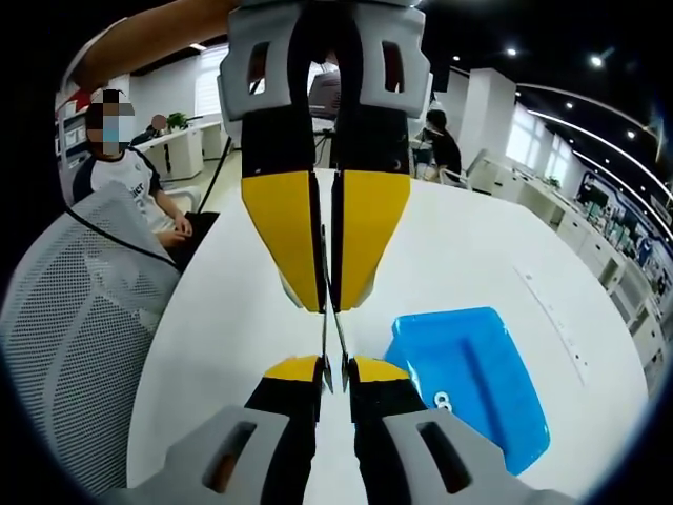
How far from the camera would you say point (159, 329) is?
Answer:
17.5 cm.
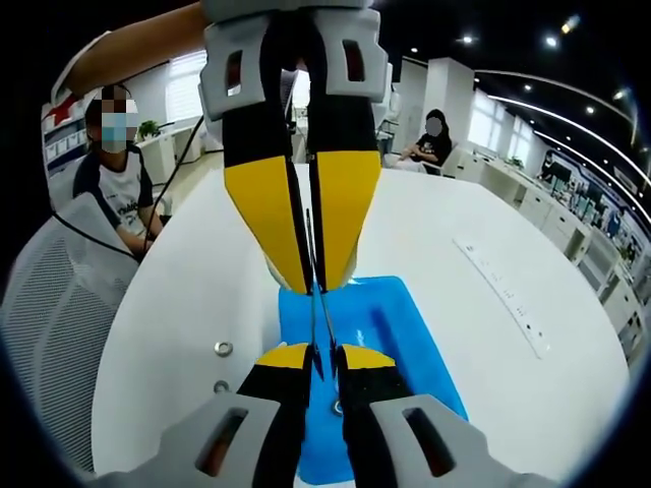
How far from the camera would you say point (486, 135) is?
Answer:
349.1 cm.
